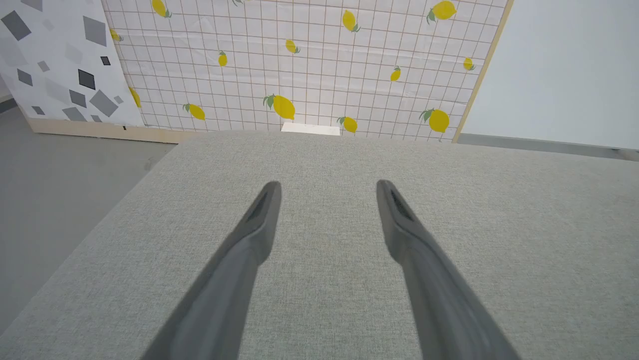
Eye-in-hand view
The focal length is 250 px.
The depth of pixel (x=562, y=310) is 18.1 centimeters.
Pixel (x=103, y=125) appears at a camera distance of 91.7 centimeters.
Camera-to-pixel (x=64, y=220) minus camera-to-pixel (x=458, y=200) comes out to 36.8 centimeters.
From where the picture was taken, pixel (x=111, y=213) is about 26.5 centimeters away.
